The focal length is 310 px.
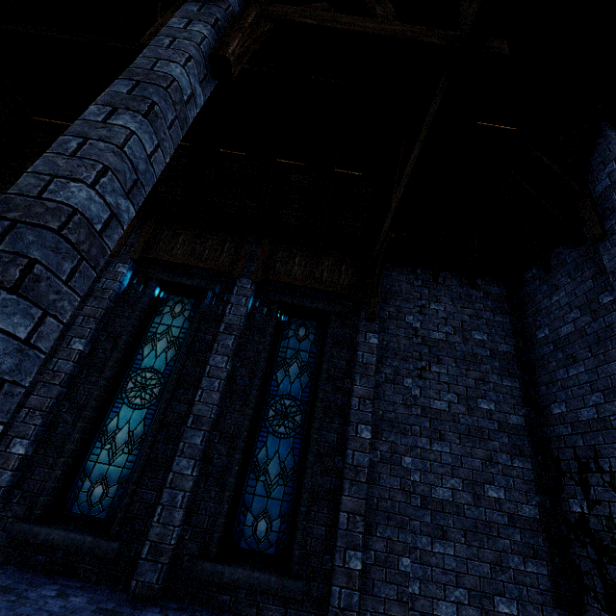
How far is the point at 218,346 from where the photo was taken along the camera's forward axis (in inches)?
254

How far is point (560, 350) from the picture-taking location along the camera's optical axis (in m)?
5.90

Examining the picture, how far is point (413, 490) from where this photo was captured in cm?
548

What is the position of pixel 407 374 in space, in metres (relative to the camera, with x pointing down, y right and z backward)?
(1.41, 2.10, -6.48)

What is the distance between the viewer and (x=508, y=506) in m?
5.45

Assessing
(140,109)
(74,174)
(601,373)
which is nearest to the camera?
(74,174)

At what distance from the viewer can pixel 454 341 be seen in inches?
273

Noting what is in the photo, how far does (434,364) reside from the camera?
6637 mm

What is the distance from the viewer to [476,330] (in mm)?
7090

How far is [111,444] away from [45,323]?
5.31m

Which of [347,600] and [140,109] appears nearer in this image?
[140,109]

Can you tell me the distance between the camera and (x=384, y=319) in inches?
279

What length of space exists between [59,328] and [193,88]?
2.54m

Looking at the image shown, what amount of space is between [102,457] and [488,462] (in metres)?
7.26

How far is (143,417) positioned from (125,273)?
10.9 feet

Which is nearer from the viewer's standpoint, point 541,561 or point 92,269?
point 92,269

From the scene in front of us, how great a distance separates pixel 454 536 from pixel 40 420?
757 cm

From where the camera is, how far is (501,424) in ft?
20.1

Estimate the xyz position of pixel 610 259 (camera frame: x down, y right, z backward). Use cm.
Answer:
(-77, 481, -489)

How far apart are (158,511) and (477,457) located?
18.8 feet

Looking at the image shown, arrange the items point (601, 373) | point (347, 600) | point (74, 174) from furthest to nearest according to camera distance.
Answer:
point (601, 373)
point (347, 600)
point (74, 174)

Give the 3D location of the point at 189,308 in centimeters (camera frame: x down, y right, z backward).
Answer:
(1, -285, -739)
